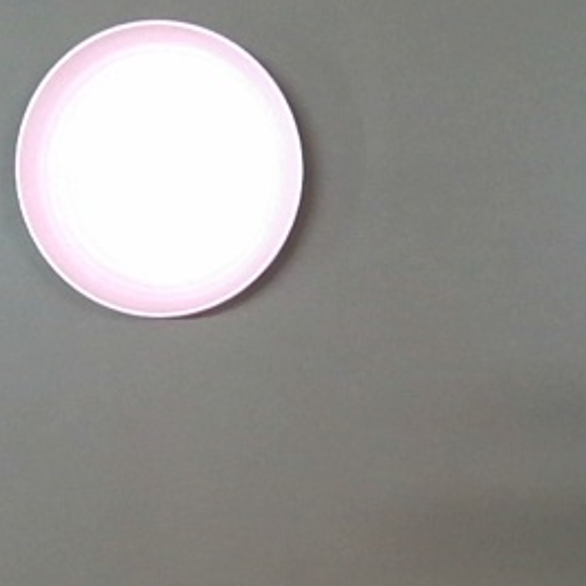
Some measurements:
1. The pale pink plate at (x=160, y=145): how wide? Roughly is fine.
20 cm.
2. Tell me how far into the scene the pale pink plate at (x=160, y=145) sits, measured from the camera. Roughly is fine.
61 cm.
